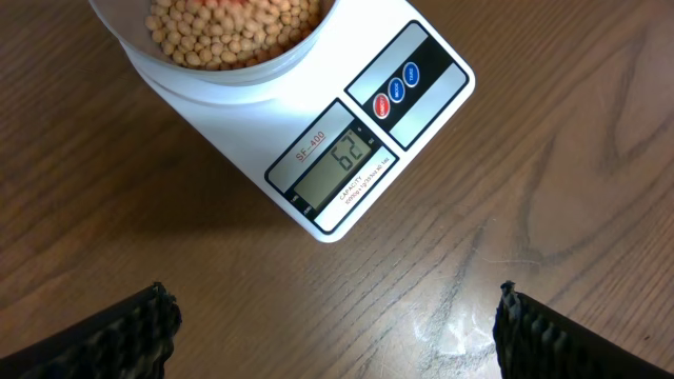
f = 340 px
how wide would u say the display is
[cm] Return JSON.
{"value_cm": 1.8}
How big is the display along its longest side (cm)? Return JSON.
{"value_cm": 5.2}
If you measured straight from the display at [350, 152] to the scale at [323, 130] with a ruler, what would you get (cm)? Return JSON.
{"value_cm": 2.1}
